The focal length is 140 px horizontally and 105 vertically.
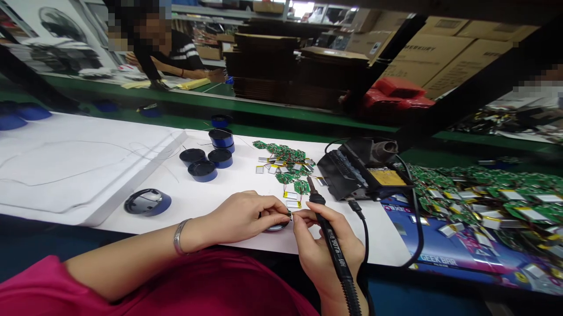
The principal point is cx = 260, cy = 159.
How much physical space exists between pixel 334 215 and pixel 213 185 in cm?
25.8

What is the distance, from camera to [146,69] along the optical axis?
2.118ft

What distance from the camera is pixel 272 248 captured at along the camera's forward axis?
247mm

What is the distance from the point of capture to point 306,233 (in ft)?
0.599

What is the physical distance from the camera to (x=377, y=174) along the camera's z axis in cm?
26.1

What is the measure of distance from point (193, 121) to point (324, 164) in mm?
587

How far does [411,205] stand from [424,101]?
2.033ft

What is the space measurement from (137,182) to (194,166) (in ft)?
0.435

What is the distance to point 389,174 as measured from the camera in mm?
265

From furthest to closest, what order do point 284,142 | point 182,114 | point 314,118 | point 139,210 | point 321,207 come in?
point 314,118, point 182,114, point 284,142, point 139,210, point 321,207

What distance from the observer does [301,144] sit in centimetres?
43.7

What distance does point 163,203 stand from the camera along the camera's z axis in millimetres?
268

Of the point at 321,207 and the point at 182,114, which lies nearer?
the point at 321,207

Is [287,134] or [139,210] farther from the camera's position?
[287,134]

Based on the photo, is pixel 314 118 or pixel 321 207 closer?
pixel 321 207

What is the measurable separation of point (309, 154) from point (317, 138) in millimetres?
278

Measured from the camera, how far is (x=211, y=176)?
0.323 m

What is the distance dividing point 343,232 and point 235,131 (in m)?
0.532

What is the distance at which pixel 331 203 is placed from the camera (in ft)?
1.049

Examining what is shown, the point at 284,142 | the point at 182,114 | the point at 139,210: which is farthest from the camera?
the point at 182,114

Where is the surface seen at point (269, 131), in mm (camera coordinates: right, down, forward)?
(38, -167, 614)

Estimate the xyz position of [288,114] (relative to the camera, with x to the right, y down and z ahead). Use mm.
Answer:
(136, -295, 677)

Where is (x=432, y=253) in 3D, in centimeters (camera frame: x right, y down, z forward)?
(31.9, 23.0, 25.6)
